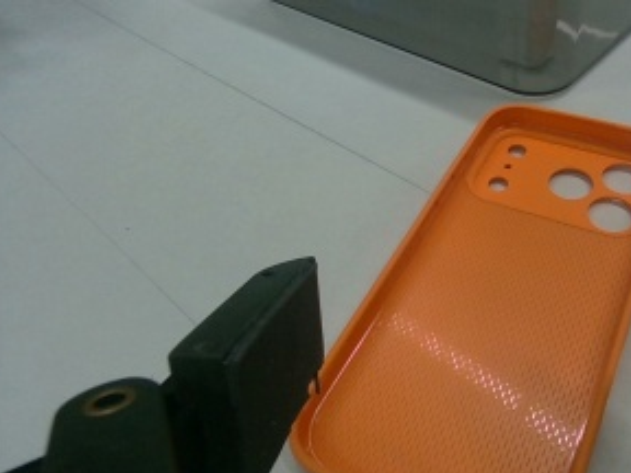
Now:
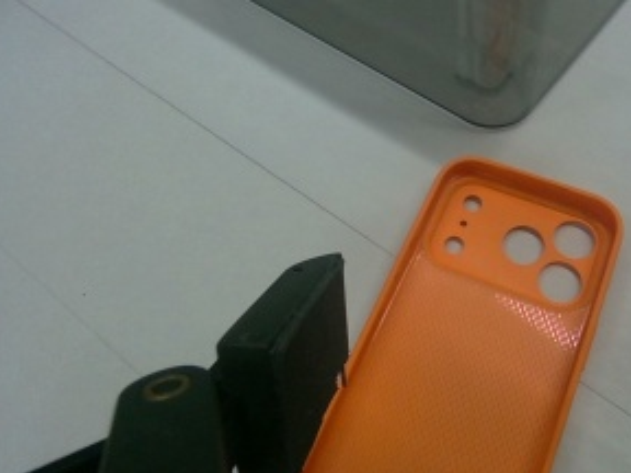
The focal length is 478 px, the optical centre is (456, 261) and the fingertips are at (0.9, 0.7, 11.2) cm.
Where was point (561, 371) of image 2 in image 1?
[614, 296]
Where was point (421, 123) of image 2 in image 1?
[467, 95]
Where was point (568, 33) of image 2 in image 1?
[609, 25]
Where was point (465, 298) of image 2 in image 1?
[509, 228]
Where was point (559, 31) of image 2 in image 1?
[600, 23]
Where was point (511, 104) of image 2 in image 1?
[555, 76]
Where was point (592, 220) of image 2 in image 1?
out of view
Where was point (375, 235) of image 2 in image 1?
[416, 179]
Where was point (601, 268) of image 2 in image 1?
out of view
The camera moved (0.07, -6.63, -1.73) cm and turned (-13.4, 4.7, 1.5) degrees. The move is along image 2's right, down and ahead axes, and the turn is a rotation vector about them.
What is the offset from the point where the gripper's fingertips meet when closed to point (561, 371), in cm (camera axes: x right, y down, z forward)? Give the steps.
Match in image 1: (614, 296)
Lens distortion: small
Without the rotation = (614, 296) rotated by (13.4, -4.7, -1.5) degrees = (572, 180)
Parallax in y = 180 - 371 = -191 px
Pixels from centre = 180 - 261 = -81 px
Depth = (focal length * move down - pixels from centre * move ahead) / parallax = (478 * (-6.63) - (-81) * (-1.73)) / (-191) = (-3169.14 - 140.13) / (-191) = -3309.27 / (-191) = 17.3 cm
Right of the camera = (x - centre x) * depth / focal length = (561 - 456) * 17.3 / 478 = 3.8 cm
Down from the camera = (y - centre y) * depth / focal length = (371 - 261) * 17.3 / 478 = 4.0 cm
Offset = (right, down, depth) - fingertips = (3.8, 4.0, 17.3) - (0.9, 0.7, 11.2) = (2.9, 3.3, 6.1) cm
Between the fingers? no
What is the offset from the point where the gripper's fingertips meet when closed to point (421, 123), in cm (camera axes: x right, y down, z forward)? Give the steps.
Match in image 1: (467, 95)
Lens distortion: small
Without the rotation = (467, 95) rotated by (13.4, -4.7, -1.5) degrees = (420, -44)
Parallax in y = -44 - 123 = -167 px
Pixels from centre = -44 - 261 = -305 px
Depth = (focal length * move down - pixels from centre * move ahead) / parallax = (478 * (-6.63) - (-305) * (-1.73)) / (-167) = (-3169.14 - 527.65) / (-167) = -3696.79 / (-167) = 22.1 cm
Right of the camera = (x - centre x) * depth / focal length = (421 - 456) * 22.1 / 478 = -1.6 cm
Down from the camera = (y - centre y) * depth / focal length = (123 - 261) * 22.1 / 478 = -6.4 cm
Offset = (right, down, depth) - fingertips = (-1.6, -6.4, 22.1) - (0.9, 0.7, 11.2) = (-2.5, -7.1, 10.9) cm
Between the fingers? no
